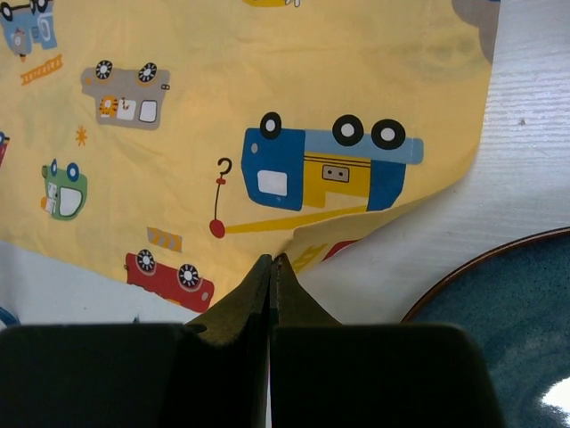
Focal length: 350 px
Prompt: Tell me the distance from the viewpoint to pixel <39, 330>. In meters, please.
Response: 0.034

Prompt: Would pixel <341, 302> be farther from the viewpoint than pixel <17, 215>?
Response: No.

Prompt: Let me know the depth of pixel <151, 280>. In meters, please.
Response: 0.286

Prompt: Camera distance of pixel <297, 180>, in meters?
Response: 0.216

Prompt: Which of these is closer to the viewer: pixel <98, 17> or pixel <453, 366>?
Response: pixel <453, 366>

